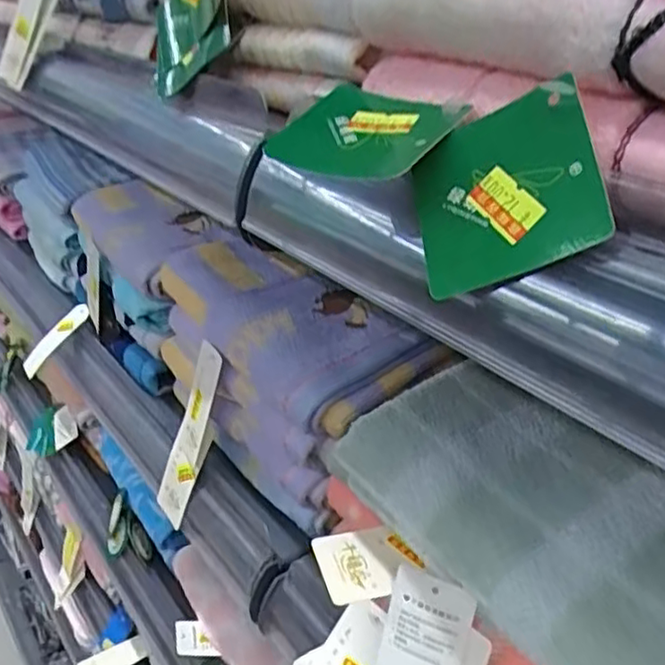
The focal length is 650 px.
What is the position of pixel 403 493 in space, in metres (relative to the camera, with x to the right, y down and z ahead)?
(0.031, 0.070, 0.283)

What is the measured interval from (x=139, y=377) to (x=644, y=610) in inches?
15.84

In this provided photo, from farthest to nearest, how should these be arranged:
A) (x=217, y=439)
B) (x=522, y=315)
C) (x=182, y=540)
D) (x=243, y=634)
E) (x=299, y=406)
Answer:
1. (x=182, y=540)
2. (x=243, y=634)
3. (x=217, y=439)
4. (x=299, y=406)
5. (x=522, y=315)

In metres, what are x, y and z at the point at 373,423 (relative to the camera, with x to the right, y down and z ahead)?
(0.020, 0.044, 0.317)

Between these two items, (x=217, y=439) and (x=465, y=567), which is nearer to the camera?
(x=465, y=567)

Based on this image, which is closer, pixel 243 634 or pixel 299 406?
pixel 299 406

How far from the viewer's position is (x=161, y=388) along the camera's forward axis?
0.516 m

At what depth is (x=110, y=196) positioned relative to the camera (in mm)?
584

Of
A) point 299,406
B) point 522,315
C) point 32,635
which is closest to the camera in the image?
point 522,315

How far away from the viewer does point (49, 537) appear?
1.055 meters

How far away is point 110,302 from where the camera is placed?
0.551m

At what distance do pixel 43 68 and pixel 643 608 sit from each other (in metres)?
0.479

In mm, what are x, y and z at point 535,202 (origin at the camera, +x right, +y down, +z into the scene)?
(53, -34, 170)

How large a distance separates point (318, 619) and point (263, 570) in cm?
4.2

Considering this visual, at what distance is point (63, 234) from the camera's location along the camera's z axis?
638 millimetres

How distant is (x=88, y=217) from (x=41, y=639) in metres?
1.228

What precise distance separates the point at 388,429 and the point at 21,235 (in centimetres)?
65.4

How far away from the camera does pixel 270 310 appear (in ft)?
1.304

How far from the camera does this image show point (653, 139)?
0.531 feet

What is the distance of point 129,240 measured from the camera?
1.663ft

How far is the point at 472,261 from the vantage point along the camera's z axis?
175 millimetres

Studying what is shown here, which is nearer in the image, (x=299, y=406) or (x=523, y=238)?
(x=523, y=238)

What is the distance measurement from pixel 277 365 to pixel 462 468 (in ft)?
0.418
